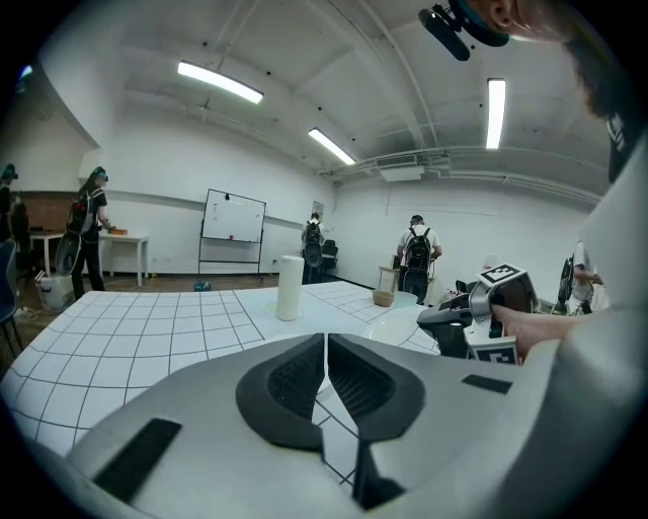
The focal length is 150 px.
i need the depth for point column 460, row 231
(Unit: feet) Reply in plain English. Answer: Close to 8.4 feet.
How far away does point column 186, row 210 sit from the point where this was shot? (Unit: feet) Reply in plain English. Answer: Depth: 7.3 feet.
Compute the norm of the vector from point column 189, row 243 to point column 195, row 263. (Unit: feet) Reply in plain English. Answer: 1.3 feet
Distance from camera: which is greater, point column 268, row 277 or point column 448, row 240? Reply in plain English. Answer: The more distant is point column 268, row 277.
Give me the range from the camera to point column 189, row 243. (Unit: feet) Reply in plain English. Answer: 7.9 feet from the camera.
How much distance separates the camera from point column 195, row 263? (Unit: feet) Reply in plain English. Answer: 8.3 feet.
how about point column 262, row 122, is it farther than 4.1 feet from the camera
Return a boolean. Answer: True
